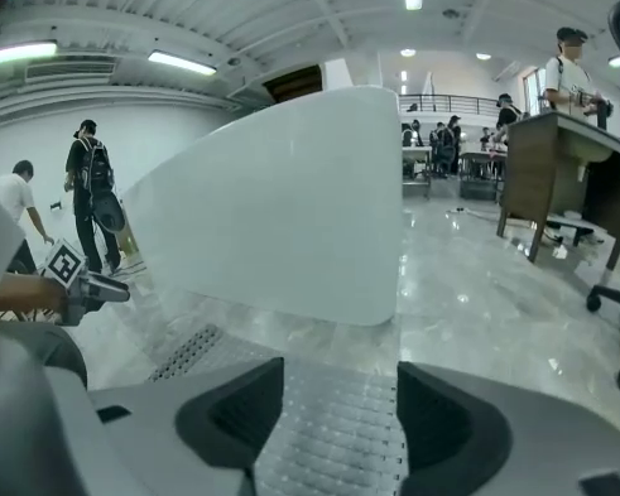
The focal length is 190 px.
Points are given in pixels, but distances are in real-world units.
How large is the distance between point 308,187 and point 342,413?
1.538 feet

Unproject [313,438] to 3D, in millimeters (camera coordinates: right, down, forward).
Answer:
(-6, 337, 245)

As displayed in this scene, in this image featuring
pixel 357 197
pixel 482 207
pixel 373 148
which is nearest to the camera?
pixel 373 148

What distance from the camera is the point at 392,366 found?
35.8 cm

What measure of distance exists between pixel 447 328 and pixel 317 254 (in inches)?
16.41

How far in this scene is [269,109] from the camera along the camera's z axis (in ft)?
1.251

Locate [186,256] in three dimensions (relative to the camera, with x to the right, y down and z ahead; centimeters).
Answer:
(-52.6, 2.8, 75.6)

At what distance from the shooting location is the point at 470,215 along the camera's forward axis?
60.75 inches

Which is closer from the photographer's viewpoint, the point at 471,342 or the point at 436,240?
the point at 471,342

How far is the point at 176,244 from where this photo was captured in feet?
2.480

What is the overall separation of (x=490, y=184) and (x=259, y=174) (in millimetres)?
3816

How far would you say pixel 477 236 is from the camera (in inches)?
39.52

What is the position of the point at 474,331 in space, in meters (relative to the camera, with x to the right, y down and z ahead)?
(0.447, 0.224, 0.376)

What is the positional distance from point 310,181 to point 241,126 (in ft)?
0.738

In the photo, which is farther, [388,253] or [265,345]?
[265,345]

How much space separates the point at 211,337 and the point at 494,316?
893 mm

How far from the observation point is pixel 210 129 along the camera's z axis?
13.071 feet

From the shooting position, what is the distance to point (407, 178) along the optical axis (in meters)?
3.134

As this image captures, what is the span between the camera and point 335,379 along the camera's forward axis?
0.358 m

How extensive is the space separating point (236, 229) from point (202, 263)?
281 mm

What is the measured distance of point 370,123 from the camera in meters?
0.314

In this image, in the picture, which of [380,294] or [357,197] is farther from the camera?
[380,294]

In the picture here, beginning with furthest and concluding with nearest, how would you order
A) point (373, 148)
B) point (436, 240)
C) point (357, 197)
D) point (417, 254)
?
1. point (436, 240)
2. point (417, 254)
3. point (357, 197)
4. point (373, 148)
